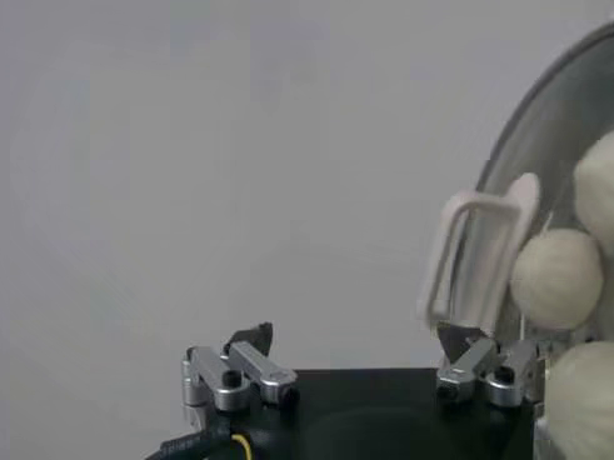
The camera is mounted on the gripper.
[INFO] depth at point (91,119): 56.0 cm
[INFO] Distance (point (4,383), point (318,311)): 44.9 cm
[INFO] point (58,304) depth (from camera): 58.2 cm
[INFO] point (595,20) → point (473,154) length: 23.3 cm
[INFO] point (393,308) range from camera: 55.9 cm
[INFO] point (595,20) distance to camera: 50.8 cm
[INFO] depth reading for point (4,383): 59.4 cm
